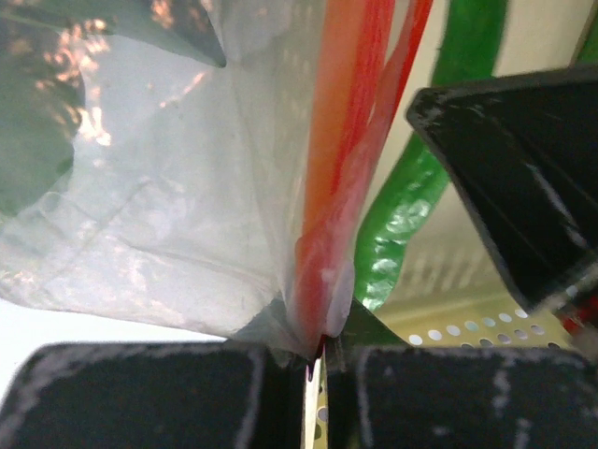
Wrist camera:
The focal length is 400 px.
Question: What's the 3D distance pixel 73,51 to pixel 539,117 (inches)? Answer in JSON.
Answer: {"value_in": 6.3}

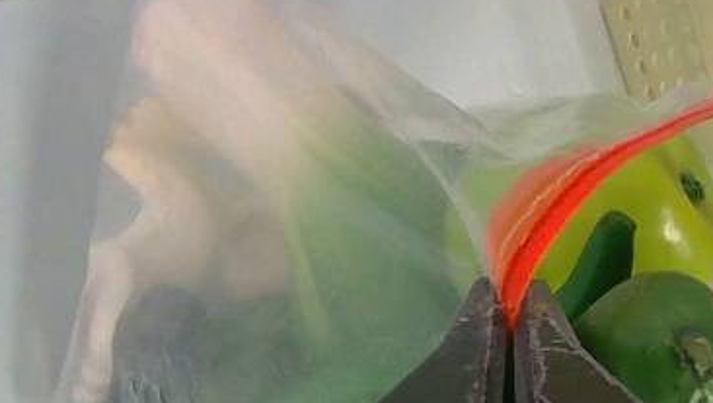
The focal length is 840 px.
Question: What's the 3D distance pixel 552,224 to pixel 166,156 (inches)? Answer in JSON.
Answer: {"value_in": 10.5}

